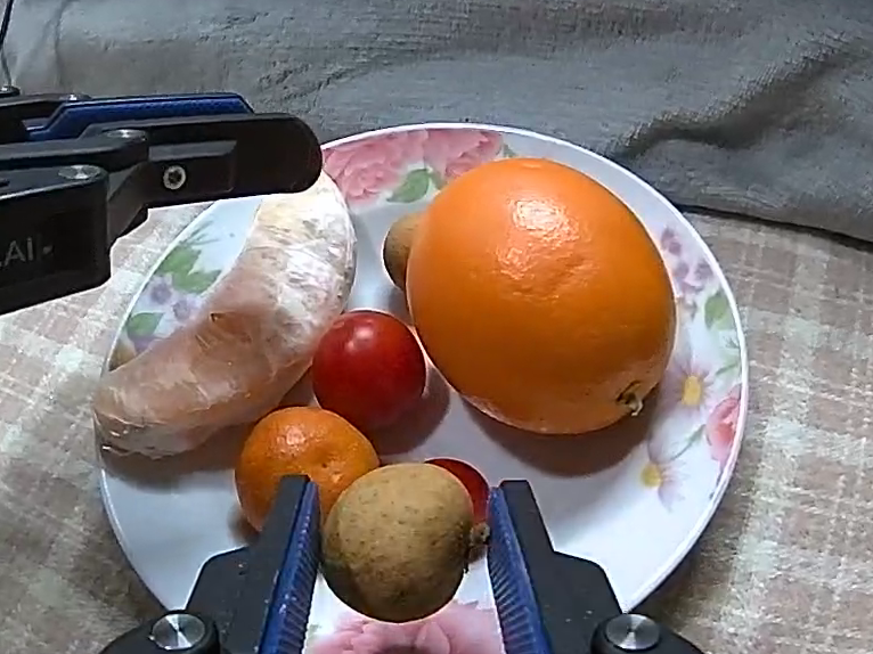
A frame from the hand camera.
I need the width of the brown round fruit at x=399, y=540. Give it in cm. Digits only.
2.6

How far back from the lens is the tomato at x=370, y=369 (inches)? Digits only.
7.1

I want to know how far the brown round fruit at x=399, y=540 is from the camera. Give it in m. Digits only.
0.112

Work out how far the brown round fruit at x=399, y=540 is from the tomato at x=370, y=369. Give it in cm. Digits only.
7.4

